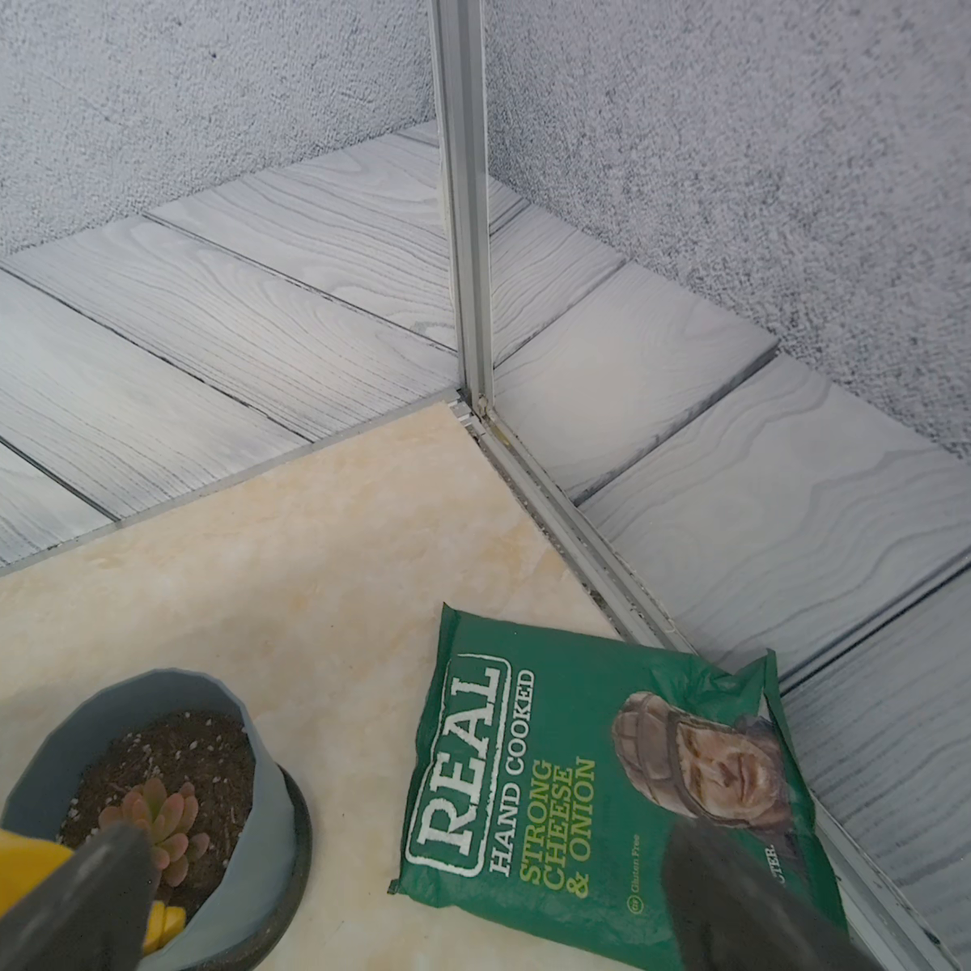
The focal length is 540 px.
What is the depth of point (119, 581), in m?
0.53
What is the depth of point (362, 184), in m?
0.50
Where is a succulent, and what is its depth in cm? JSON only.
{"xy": [181, 847], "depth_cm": 27.6}
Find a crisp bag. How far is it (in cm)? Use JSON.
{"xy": [586, 743], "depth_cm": 35.0}
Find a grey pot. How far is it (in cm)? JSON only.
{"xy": [224, 928], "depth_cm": 25.3}
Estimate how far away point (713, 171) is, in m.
0.29
